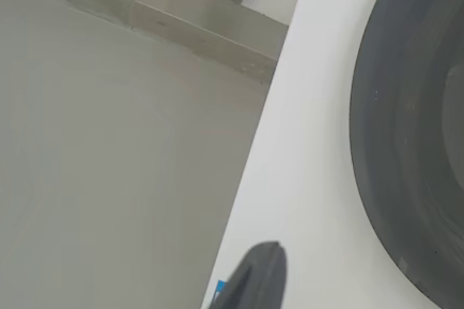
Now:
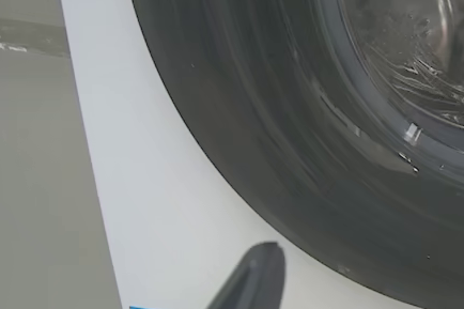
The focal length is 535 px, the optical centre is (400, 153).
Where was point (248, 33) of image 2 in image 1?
[426, 95]
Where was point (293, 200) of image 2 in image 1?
[408, 220]
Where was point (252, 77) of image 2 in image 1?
[416, 125]
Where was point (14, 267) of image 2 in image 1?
[55, 215]
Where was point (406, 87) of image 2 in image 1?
out of view
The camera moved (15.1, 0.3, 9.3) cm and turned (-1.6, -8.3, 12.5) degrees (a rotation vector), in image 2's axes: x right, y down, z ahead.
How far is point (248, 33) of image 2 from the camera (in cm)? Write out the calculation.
Same point in image 1: (426, 95)
Lens distortion: small
Without the rotation = (426, 95) rotated by (1.6, 8.3, -12.5) degrees = (489, 66)
Parallax in x = 489 − 248 = 241 px
Pixels from centre = 489 − 400 = 89 px
Depth = (focal length × move right − pixels from centre × move ahead) / parallax = (535 × 15.1 − 89 × 9.3) / 241 = (8078.5 − 827.7) / 241 = 7250.8 / 241 = 30.1 cm
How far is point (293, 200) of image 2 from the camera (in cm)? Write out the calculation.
Same point in image 1: (408, 220)
Lens distortion: small
Without the rotation = (408, 220) rotated by (1.6, 8.3, -12.5) degrees = (498, 194)
Parallax in x = 498 − 293 = 205 px
Pixels from centre = 498 − 400 = 98 px
Depth = (focal length × move right − pixels from centre × move ahead) / parallax = (535 × 15.1 − 98 × 9.3) / 205 = (8078.5 − 911.4) / 205 = 7167.1 / 205 = 35.0 cm
